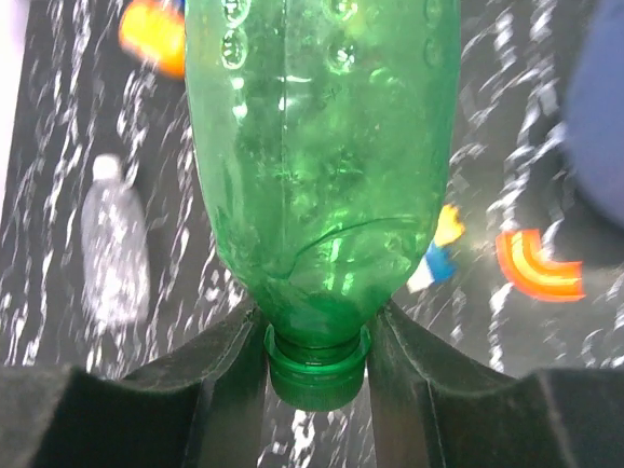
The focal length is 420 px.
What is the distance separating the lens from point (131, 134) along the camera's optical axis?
577 millimetres

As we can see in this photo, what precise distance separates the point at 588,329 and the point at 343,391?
0.352m

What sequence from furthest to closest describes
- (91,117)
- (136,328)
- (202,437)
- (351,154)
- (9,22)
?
(9,22) → (91,117) → (136,328) → (351,154) → (202,437)

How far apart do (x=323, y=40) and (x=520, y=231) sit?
0.377 m

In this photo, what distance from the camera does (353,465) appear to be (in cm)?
44.2

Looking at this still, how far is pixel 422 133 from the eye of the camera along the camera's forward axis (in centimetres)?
8.9

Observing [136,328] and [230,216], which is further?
[136,328]

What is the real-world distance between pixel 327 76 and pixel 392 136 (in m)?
0.018

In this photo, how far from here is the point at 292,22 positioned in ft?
0.249

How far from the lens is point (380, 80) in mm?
81

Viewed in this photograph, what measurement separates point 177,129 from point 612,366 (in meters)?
0.540

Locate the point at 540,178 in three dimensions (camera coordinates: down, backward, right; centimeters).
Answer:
(-5.3, -39.5, 21.7)

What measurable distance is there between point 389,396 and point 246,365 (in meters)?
0.033

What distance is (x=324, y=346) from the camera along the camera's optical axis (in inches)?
4.47

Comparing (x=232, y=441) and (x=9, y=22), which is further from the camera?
(x=9, y=22)

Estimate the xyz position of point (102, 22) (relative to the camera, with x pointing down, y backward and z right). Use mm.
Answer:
(-302, -609, -299)

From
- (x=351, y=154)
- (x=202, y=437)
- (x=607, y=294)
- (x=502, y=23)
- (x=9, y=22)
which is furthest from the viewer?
(x=9, y=22)

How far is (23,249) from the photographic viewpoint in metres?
0.640

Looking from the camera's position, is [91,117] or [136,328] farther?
[91,117]

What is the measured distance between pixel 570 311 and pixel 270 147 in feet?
1.292

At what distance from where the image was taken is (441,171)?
0.319 feet

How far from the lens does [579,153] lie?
35.9 cm

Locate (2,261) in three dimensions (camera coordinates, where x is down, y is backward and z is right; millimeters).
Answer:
(42, -655, -475)
